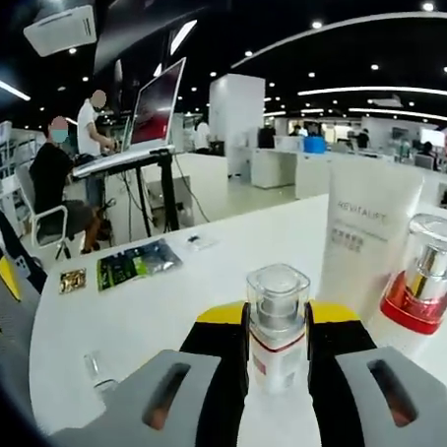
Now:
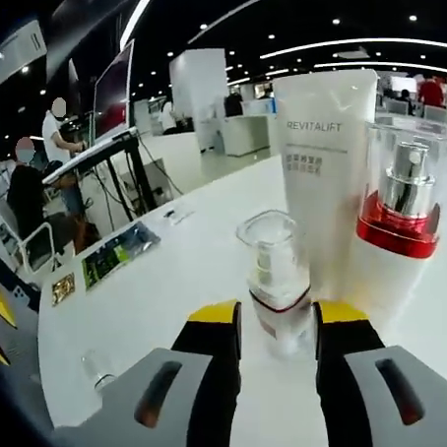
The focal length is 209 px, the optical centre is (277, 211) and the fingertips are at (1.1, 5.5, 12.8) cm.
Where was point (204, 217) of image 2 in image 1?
[226, 249]
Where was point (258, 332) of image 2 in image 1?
[251, 366]
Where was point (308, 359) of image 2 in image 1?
[297, 398]
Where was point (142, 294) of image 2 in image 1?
[156, 311]
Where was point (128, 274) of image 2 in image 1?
[143, 286]
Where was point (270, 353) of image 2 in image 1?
[261, 388]
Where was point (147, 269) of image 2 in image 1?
[163, 286]
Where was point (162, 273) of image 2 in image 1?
[180, 295]
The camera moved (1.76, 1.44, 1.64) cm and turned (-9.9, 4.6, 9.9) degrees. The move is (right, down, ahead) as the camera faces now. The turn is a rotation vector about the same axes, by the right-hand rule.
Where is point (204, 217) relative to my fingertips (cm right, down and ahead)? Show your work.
Same point in image 1: (226, 249)
Lens distortion: too large to triangulate
Depth by eye ≈ 35.3 cm
Right of the camera ≈ -13.0 cm
Down from the camera ≈ 0.9 cm
Offset = (right, down, depth) - fingertips = (-13.0, 0.9, 35.3) - (1.1, 5.5, 12.8) = (-14.1, -4.6, 22.5) cm
Is that point where the fingertips would close? no
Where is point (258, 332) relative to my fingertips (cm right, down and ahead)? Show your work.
Same point in image 1: (251, 366)
Lens distortion: too large to triangulate
Depth by eye ≈ 16.4 cm
Right of the camera ≈ -1.7 cm
Down from the camera ≈ 10.8 cm
Offset = (right, down, depth) - fingertips = (-1.7, 10.8, 16.4) - (1.1, 5.5, 12.8) = (-2.8, 5.3, 3.6) cm
Is that point where the fingertips would close? no
